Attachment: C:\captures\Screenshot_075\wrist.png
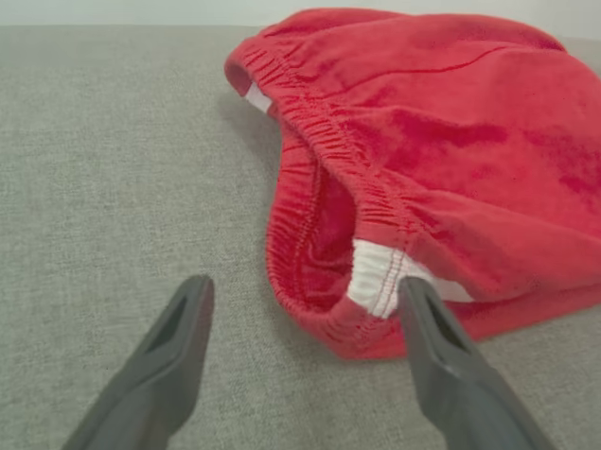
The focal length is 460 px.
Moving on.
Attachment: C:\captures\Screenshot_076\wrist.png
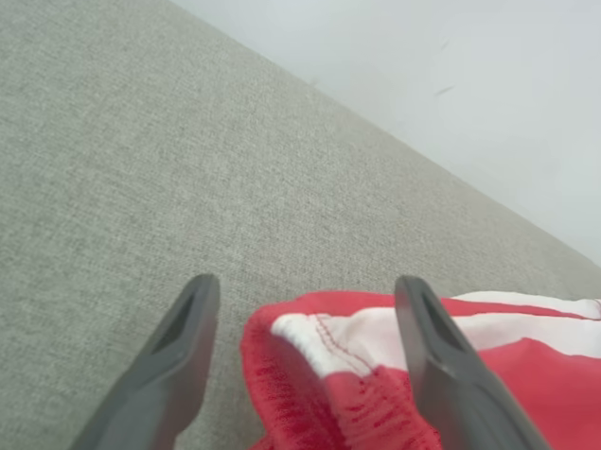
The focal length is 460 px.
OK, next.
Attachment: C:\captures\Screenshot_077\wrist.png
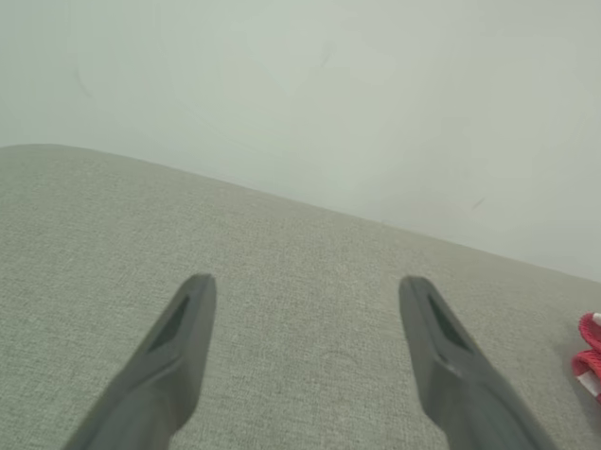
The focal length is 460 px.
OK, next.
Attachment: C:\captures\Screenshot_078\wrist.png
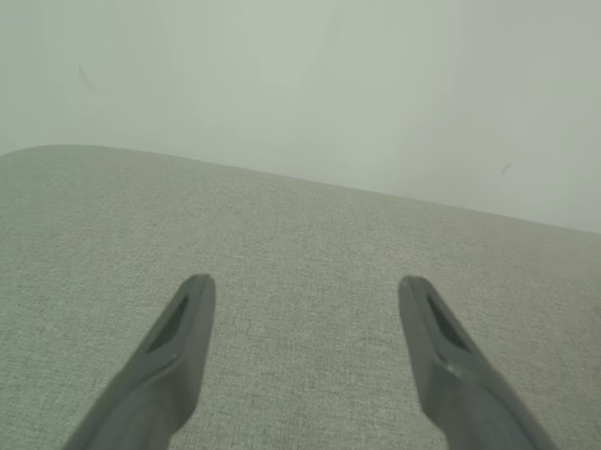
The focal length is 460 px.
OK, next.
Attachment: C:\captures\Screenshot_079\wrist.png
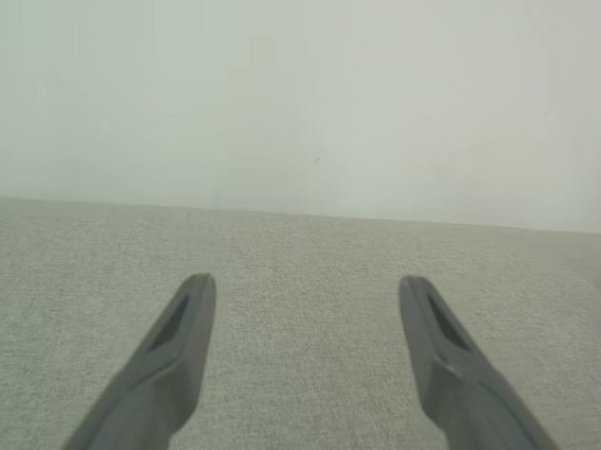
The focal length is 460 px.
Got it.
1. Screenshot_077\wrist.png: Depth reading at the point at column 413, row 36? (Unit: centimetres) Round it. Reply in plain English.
Close to 60 cm.
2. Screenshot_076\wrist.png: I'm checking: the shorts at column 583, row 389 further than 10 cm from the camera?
Yes.
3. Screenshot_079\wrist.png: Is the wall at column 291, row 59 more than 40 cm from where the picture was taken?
Yes.
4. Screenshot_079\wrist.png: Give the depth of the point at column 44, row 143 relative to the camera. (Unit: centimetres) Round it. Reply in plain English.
It's 50 cm away.
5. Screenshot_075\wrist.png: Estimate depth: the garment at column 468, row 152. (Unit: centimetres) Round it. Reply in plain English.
Close to 20 cm.
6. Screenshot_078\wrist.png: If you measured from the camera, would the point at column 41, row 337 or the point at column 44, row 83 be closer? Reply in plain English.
The point at column 41, row 337 is nearer the lens.
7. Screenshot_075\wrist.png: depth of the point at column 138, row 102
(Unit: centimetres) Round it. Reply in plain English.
Approximately 25 cm.
